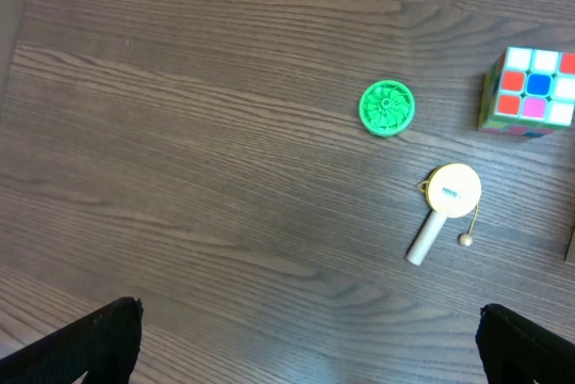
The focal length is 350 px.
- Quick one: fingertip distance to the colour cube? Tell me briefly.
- Distance is 10.7 inches.
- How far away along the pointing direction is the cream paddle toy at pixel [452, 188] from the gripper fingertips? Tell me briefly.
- Close to 8.5 inches.
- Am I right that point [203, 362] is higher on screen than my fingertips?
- No.
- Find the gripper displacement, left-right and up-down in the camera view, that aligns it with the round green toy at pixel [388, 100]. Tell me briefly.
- 2.8 inches to the right and 0.3 inches up.
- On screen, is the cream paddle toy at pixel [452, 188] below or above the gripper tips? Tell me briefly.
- The cream paddle toy at pixel [452, 188] appears above the gripper tips in the camera image.
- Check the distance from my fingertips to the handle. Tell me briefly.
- The handle is 9.9 inches away.
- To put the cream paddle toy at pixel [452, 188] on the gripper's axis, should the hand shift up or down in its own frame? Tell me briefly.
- Move down.
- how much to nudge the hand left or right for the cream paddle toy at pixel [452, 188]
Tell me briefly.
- It's 5.0 inches to the right.
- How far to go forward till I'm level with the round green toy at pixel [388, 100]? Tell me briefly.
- 10.0 inches in the pointing direction.
